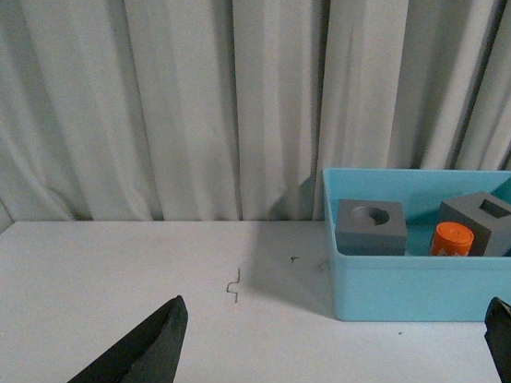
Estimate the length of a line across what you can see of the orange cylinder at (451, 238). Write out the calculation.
Physical size ≈ 4.8 cm
Endpoints: (433, 238), (473, 239)
Apparent size = sqrt((473 - 433)^2 + (239 - 238)^2) = 40 px
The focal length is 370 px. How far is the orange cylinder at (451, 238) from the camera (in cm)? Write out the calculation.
Depth = focal length * physical size / apparent size = 370 * 4.8 / 40 = 44.4 cm
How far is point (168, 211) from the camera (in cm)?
61.0
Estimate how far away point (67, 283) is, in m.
0.494
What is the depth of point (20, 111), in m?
0.508
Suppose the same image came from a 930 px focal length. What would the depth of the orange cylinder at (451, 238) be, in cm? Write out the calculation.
Depth = focal length * physical size / apparent size = 930 * 4.8 / 40 = 111.6 cm
